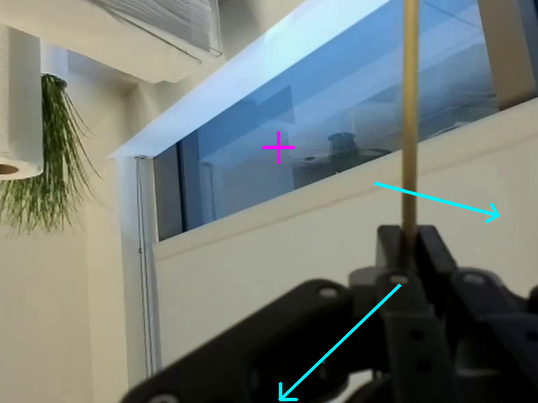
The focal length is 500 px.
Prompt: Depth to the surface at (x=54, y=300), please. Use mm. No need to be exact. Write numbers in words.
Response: one thousand two hundred forty-one millimetres

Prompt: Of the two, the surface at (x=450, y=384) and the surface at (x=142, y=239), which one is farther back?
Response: the surface at (x=142, y=239)

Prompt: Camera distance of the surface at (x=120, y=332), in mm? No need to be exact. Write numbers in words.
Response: one thousand one hundred fifty-three millimetres

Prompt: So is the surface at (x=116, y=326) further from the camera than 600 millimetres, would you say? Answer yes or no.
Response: yes

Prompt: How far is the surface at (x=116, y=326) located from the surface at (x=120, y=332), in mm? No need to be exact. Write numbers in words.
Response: nineteen millimetres

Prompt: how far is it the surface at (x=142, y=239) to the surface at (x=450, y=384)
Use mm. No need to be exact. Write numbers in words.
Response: one thousand one hundred fifty-eight millimetres

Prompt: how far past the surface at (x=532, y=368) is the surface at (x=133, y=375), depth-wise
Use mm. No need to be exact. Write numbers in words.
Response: one thousand twenty-nine millimetres

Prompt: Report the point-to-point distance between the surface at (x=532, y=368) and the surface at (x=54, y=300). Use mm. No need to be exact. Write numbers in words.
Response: one thousand two hundred ninety-nine millimetres

